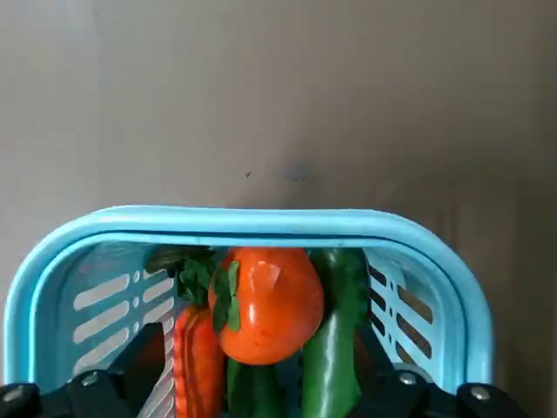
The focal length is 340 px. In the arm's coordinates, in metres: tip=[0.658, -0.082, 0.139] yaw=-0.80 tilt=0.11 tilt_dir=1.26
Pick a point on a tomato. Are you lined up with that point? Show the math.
Tomato: at (279, 291)
Spot straight below the gripper: (269, 300)
Error right in the picture ≈ 0.006 m
Error up in the picture ≈ 0.005 m
Picture right, in the arm's axes = (cos(yaw), sin(yaw)) = (cos(-0.80), sin(-0.80)) = (0.697, -0.717)
Picture up, in the arm's axes = (-sin(yaw), cos(yaw)) = (0.717, 0.697)
Move = error right × picture right + error up × picture up = 0.006 × (0.697, -0.717) + 0.005 × (0.717, 0.697) = (0.008, -0.001) m
Target = tip + move = (0.658, -0.082) + (0.008, -0.001) = (0.666, -0.083) m
Length of the move = √(0.008² + (-0.001)²) = 0.008 m
Lined up (within 0.02 m)? 0.008 < 0.02, so yes
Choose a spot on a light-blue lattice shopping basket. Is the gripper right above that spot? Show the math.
Light-blue lattice shopping basket: at (83, 293)
Spot straight below the gripper: (269, 300)
Error right in the picture ≈ -0.096 m
Error up in the picture ≈ 0.011 m
Picture right, in the arm's axes = (cos(yaw), sin(yaw)) = (cos(-0.80), sin(-0.80)) = (0.697, -0.717)
Picture up, in the arm's axes = (-sin(yaw), cos(yaw)) = (0.717, 0.697)
Move = error right × picture right + error up × picture up = -0.096 × (0.697, -0.717) + 0.011 × (0.717, 0.697) = (-0.059, 0.076) m
Target = tip + move = (0.658, -0.082) + (-0.059, 0.076) = (0.599, -0.006) m
Length of the move = √((-0.059)² + 0.076²) = 0.096 m
Lined up (within 0.02 m)? 0.096 ≥ 0.02, so no
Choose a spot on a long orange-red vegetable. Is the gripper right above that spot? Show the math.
Long orange-red vegetable: at (197, 353)
Spot straight below the gripper: (269, 300)
Error right in the picture ≈ -0.057 m
Error up in the picture ≈ -0.051 m
Picture right, in the arm's axes = (cos(yaw), sin(yaw)) = (cos(-0.80), sin(-0.80)) = (0.697, -0.717)
Picture up, in the arm's axes = (-sin(yaw), cos(yaw)) = (0.717, 0.697)
Move = error right × picture right + error up × picture up = -0.057 × (0.697, -0.717) + (-0.051) × (0.717, 0.697) = (-0.076, 0.005) m
Target = tip + move = (0.658, -0.082) + (-0.076, 0.005) = (0.582, -0.077) m
Length of the move = √((-0.076)² + 0.005²) = 0.076 m
Lined up (within 0.02 m)? 0.076 ≥ 0.02, so no
